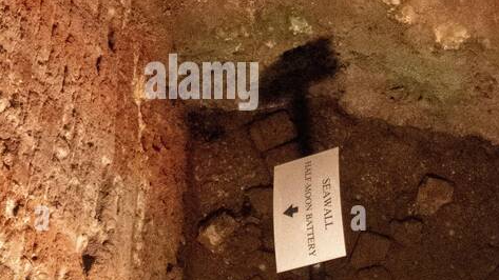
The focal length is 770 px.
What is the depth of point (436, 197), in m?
4.152
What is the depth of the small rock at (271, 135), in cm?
430.9
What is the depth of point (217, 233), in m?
4.195
